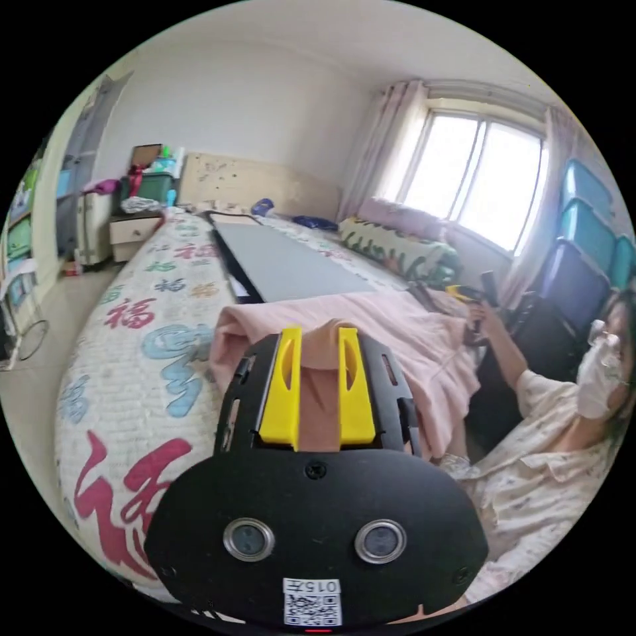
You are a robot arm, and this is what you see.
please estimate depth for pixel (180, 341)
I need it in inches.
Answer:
Roughly 13.0 in.
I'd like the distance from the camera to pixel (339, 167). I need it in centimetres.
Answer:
I'd say 245.6 cm.
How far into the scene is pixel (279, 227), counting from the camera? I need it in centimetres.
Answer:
Close to 175.4 cm.
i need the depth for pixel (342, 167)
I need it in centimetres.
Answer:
246.7 cm or so.
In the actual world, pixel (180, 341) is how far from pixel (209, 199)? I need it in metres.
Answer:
About 2.528 m, straight-line.
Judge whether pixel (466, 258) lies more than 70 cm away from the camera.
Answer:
Yes
